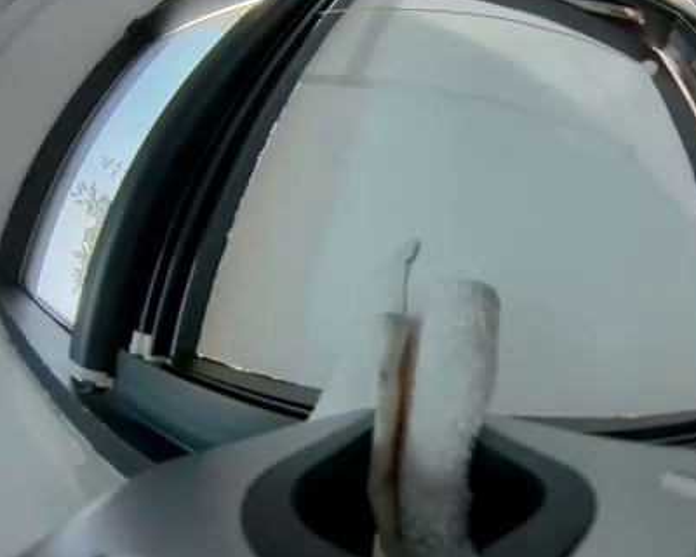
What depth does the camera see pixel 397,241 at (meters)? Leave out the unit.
0.226
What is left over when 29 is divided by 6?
The remainder is 5.
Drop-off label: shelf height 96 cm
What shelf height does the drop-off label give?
The label gives a shelf height of 96 cm.
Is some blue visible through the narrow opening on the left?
Yes
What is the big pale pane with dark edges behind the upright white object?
Window
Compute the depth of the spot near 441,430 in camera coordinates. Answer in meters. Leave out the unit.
0.077
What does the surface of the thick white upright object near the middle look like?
It looks rough and grainy, a bit like fuzz or frost.
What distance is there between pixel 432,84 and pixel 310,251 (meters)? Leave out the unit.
0.253
